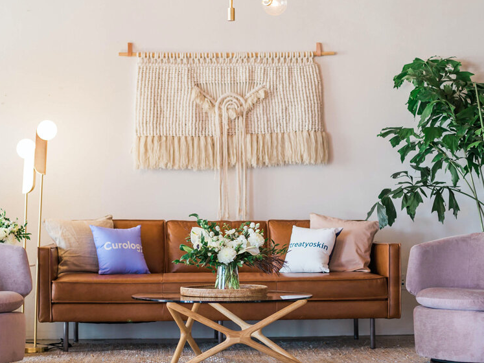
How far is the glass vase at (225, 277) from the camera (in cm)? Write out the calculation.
Opposite edges: (232, 262), (232, 289)
Physical span ≈ 13.3 cm
Span in pixels = 289 − 262 = 27 px
Focal length ≈ 720 px
Depth = focal length × physical span ÷ span in pixels = 720 × 13.3 ÷ 27 = 354.7 cm
